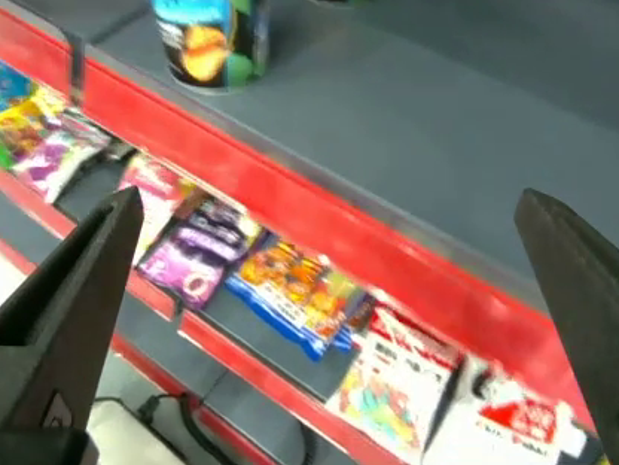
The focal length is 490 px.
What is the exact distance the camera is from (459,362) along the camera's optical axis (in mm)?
611

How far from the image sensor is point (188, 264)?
2.244 ft

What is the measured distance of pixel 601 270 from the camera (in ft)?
0.320

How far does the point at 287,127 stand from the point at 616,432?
22.6cm

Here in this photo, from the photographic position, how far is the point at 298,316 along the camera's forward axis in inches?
24.99

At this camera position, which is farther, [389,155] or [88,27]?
[88,27]

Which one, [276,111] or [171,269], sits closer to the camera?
[276,111]

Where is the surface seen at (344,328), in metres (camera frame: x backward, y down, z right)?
(-0.646, 0.126, 0.044)

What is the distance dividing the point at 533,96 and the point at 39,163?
0.730 metres

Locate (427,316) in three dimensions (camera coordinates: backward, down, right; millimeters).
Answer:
(-260, 44, 61)

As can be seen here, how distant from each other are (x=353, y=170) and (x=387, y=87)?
0.255 feet

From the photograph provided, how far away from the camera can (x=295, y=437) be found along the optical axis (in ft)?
3.148

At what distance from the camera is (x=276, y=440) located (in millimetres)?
957

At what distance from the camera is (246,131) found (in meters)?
0.279

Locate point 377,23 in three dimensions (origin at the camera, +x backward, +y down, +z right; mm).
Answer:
(-353, -151, 48)

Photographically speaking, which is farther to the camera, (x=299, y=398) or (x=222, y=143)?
(x=299, y=398)

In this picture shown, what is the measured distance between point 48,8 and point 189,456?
0.901 meters

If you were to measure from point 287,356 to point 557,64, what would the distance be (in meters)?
0.448

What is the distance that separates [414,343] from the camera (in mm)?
611

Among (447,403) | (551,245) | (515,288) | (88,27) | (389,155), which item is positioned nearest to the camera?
(551,245)

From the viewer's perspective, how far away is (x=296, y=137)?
28.0 centimetres

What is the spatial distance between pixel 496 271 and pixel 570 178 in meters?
0.085

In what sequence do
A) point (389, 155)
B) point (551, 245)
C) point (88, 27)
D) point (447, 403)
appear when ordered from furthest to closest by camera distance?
point (447, 403) → point (88, 27) → point (389, 155) → point (551, 245)
